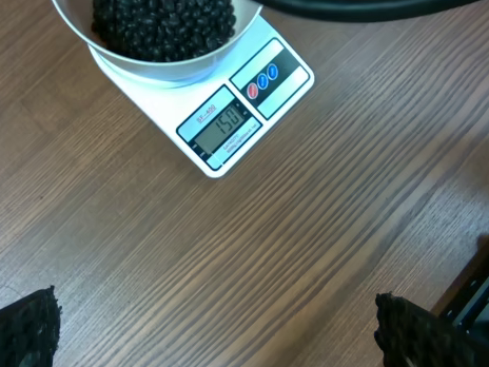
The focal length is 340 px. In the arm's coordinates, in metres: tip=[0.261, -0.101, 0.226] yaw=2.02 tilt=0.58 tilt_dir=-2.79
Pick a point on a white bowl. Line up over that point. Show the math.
White bowl: pixel (159, 68)
Where the gripper would land: (209, 253)
Offset right in the image ≈ -0.040 m
Offset up in the image ≈ 0.140 m
Image right, in the arm's axes = (cos(yaw), sin(yaw)) = (cos(2.02), sin(2.02)) = (-0.434, 0.901)
Image up, in the arm's axes = (-sin(yaw), cos(yaw)) = (-0.901, -0.434)
Move = offset right × image right + offset up × image up = -0.040 × (-0.434, 0.901) + 0.140 × (-0.901, -0.434) = (-0.109, -0.097) m
Goal = tip + move = (0.261, -0.101) + (-0.109, -0.097) = (0.152, -0.198) m
Length of the move = √((-0.109)² + (-0.097)²) = 0.146 m
Lined up before the move (within 0.02 m)? 0.146 ≥ 0.02, so no
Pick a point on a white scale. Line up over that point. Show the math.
White scale: pixel (216, 114)
Where the gripper would land: (209, 253)
Offset right in the image ≈ 0.005 m
Offset up in the image ≈ 0.133 m
Image right, in the arm's axes = (cos(yaw), sin(yaw)) = (cos(2.02), sin(2.02)) = (-0.434, 0.901)
Image up, in the arm's axes = (-sin(yaw), cos(yaw)) = (-0.901, -0.434)
Move = offset right × image right + offset up × image up = 0.005 × (-0.434, 0.901) + 0.133 × (-0.901, -0.434) = (-0.122, -0.053) m
Goal = tip + move = (0.261, -0.101) + (-0.122, -0.053) = (0.139, -0.154) m
Length of the move = √((-0.122)² + (-0.053)²) = 0.133 m
Lined up before the move (within 0.02 m)? 0.133 ≥ 0.02, so no
